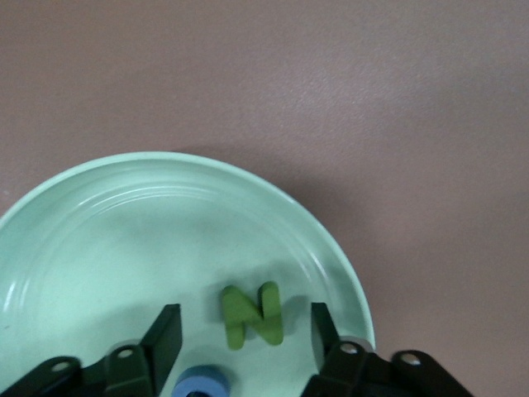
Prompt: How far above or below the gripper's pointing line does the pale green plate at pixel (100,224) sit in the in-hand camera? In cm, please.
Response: 4.7cm up.

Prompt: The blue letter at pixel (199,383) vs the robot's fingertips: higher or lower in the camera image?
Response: Lower.

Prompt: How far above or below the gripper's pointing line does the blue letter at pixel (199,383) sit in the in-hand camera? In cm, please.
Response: 3.7cm down.

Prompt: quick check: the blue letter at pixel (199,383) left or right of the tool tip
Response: Left.

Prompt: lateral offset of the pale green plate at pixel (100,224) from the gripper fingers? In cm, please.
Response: 7.4cm left.

